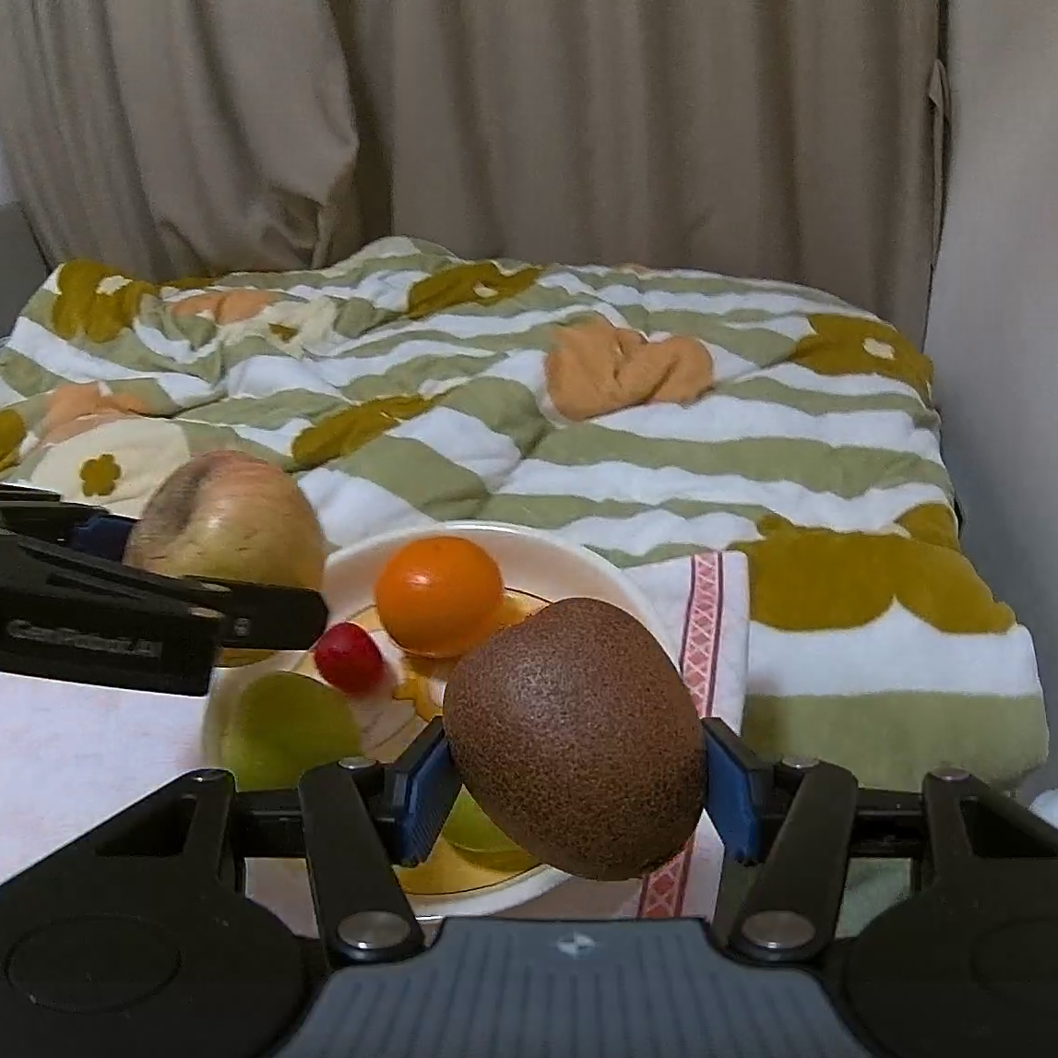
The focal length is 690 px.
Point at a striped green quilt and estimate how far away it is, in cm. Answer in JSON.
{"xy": [391, 376], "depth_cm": 89.9}
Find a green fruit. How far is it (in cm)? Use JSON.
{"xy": [289, 726], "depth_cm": 23.9}
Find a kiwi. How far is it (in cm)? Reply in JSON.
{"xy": [571, 718], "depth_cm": 11.6}
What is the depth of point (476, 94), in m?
1.097
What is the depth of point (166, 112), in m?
1.029
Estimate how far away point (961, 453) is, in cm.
97.5
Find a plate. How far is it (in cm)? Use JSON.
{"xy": [545, 568], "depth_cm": 33.0}
